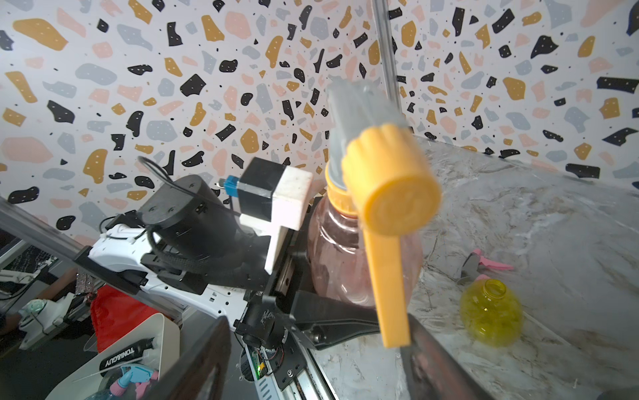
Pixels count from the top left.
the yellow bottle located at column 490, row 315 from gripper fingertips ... 390 millimetres
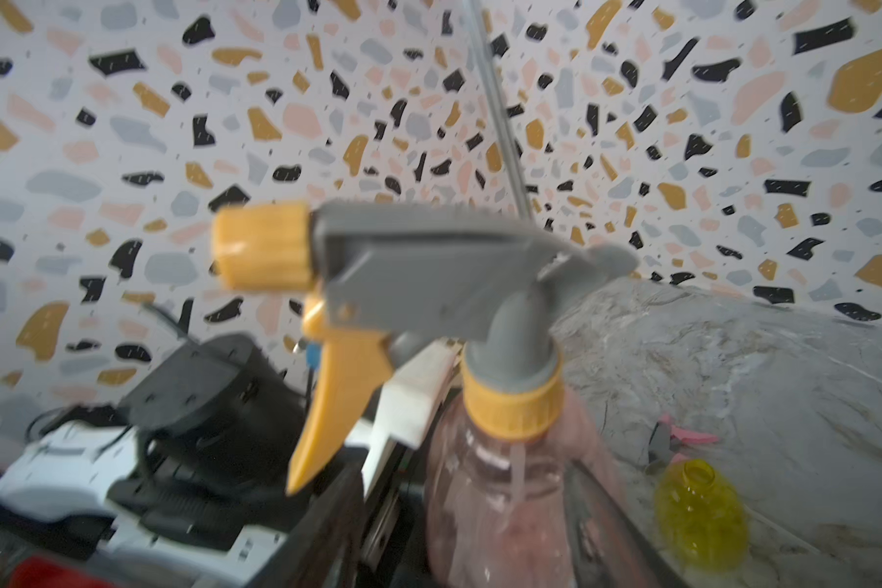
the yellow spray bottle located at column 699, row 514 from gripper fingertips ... 368 millimetres
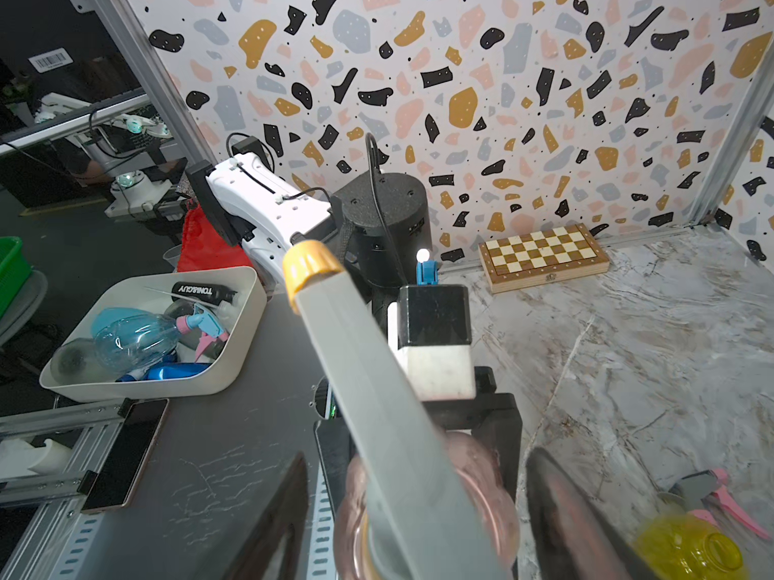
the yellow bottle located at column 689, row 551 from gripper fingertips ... 401 millimetres
